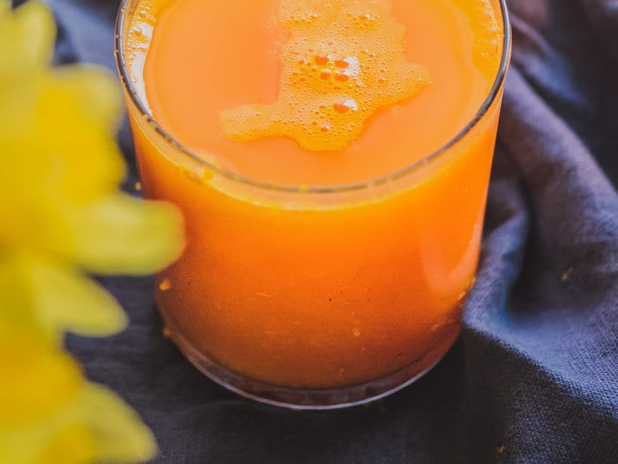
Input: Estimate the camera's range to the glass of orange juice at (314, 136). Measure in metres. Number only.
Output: 0.429
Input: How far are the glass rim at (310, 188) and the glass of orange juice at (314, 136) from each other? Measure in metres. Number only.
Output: 0.026
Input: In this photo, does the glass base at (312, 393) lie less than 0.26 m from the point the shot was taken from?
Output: No.
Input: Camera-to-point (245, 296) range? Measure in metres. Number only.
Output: 0.442
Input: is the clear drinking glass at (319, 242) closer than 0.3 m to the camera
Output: No.
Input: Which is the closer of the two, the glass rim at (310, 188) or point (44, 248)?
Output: point (44, 248)
